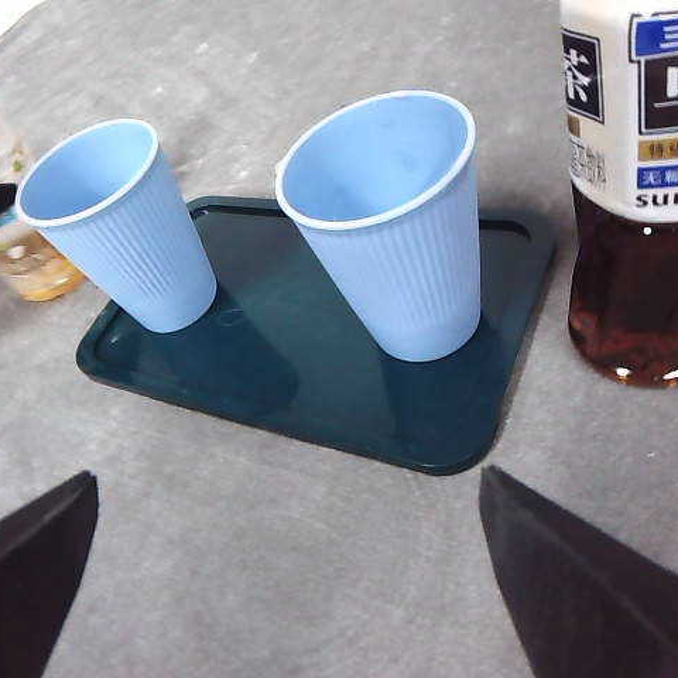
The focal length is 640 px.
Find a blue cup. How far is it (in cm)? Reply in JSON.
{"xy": [379, 182], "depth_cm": 31.4}
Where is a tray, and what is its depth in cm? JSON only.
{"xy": [281, 359], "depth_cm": 35.9}
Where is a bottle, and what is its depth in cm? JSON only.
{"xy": [646, 62], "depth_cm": 16.9}
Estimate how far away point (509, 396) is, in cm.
30.1
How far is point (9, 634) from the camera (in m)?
0.091
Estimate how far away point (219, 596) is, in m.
0.290
